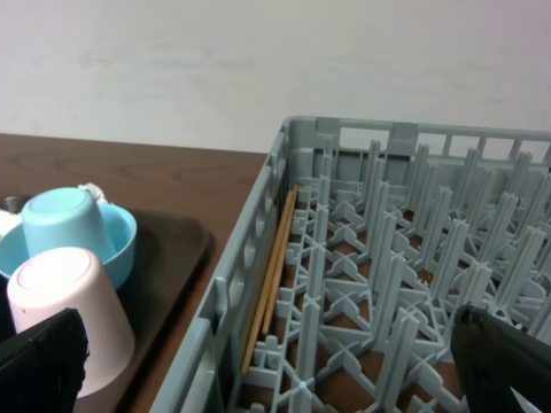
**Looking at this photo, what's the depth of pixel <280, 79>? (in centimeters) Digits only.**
56.2

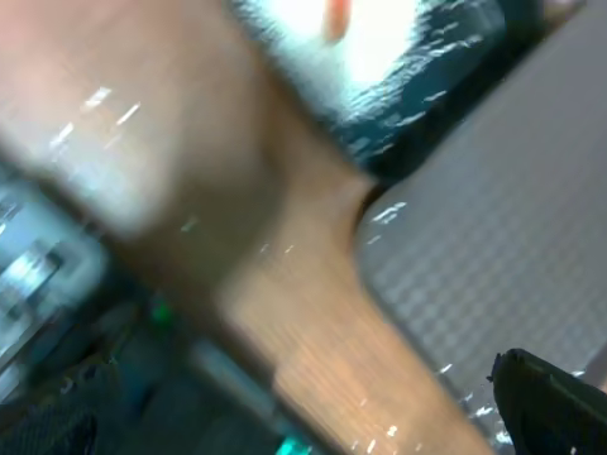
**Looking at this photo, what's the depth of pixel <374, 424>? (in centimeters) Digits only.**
31.7

